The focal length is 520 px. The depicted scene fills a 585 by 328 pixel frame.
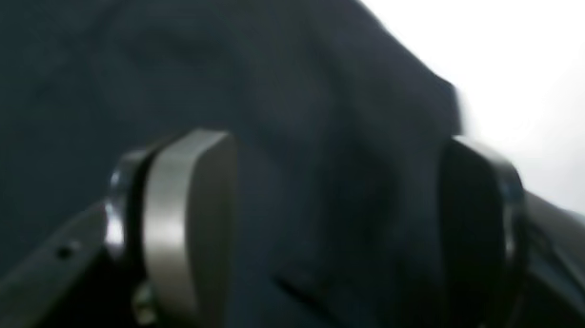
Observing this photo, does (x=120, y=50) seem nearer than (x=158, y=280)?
No

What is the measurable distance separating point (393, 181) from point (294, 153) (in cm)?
4.1

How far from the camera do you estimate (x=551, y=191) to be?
154 millimetres

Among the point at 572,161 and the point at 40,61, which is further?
the point at 40,61

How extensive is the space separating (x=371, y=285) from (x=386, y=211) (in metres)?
0.027

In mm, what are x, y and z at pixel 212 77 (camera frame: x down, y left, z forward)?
(-36, 33, 232)

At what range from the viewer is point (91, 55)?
0.895 feet

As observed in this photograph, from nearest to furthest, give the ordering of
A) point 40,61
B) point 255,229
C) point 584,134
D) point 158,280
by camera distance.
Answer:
point 158,280 < point 584,134 < point 255,229 < point 40,61

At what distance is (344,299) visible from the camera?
0.615 ft

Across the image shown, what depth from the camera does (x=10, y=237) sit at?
30.1 cm

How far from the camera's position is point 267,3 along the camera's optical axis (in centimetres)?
21.9

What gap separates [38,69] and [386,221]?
21.4cm

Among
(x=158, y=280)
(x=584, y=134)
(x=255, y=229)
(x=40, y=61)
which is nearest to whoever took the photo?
(x=158, y=280)

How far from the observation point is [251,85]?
219 millimetres

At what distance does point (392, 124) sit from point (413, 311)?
0.216ft

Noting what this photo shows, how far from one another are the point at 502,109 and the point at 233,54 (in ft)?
0.372

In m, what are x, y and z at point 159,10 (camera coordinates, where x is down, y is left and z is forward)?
(-0.069, 0.059, 0.251)

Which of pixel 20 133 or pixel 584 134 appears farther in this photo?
pixel 20 133

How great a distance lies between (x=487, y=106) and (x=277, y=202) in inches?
3.36

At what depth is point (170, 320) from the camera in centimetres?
8.7

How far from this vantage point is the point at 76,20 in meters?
0.281

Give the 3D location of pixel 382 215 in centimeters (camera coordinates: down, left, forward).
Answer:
(1.9, -3.3, 18.5)

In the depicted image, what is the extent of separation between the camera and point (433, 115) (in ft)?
0.579
